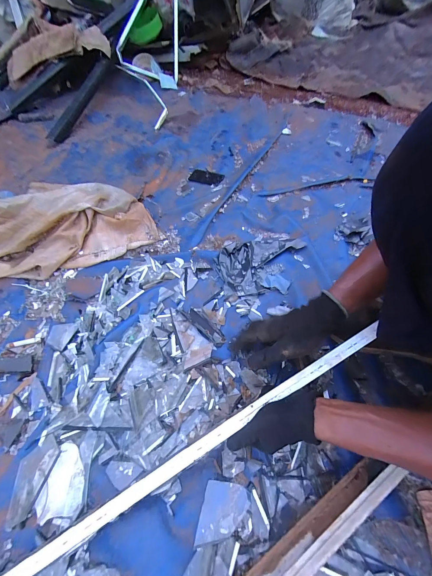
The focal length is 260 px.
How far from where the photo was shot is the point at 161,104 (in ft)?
3.398

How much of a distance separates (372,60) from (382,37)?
0.307m

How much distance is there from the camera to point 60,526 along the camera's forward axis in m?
0.367

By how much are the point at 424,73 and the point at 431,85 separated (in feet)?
0.337

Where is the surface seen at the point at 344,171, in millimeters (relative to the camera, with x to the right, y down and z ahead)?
(372, -338, 742)

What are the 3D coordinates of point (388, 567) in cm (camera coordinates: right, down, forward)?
(21.6, 35.0, 32.1)

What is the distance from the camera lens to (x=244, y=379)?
454 mm

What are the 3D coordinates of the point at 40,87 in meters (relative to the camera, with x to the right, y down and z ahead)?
(-0.699, -0.799, 1.021)

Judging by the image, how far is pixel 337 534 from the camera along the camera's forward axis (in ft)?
1.016

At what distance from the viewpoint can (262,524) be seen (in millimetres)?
346

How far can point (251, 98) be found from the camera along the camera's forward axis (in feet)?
3.328

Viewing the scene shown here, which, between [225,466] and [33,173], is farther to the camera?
[33,173]

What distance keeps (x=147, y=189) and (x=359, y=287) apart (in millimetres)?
629

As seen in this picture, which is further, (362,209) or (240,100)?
(240,100)

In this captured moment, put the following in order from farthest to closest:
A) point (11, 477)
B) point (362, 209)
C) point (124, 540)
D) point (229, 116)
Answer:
1. point (229, 116)
2. point (362, 209)
3. point (11, 477)
4. point (124, 540)

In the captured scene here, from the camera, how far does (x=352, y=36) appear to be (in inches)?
51.75

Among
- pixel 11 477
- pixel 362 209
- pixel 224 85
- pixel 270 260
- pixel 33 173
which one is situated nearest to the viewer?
pixel 11 477

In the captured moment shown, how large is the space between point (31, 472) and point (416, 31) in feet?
7.439

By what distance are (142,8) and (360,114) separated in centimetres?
89.0

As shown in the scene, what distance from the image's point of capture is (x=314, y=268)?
1.858 feet

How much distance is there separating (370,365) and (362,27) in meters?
1.811

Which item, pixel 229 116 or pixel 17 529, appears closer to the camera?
pixel 17 529

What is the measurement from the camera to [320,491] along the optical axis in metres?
0.368
